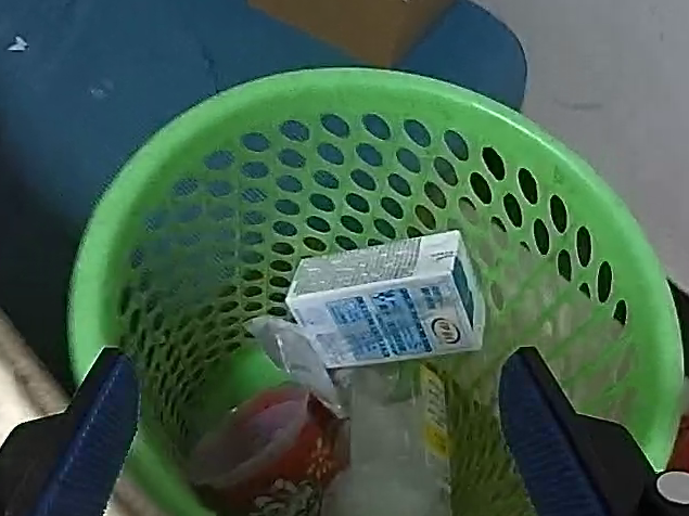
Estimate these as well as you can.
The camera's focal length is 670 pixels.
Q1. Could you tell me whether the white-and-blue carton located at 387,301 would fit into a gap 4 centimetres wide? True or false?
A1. false

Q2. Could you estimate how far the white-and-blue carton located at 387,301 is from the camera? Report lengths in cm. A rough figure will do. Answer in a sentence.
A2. The camera sees the white-and-blue carton located at 387,301 at a depth of 38 centimetres.

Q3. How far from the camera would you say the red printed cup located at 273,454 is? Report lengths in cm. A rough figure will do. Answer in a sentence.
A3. The camera is separated from the red printed cup located at 273,454 by 36 centimetres.

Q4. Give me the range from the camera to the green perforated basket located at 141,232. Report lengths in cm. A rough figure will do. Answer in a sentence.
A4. Along the camera's viewing axis, the green perforated basket located at 141,232 is 29 centimetres out.

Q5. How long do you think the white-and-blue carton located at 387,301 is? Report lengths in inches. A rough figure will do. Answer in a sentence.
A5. The true length of the white-and-blue carton located at 387,301, not its pixel size, is 5 inches.

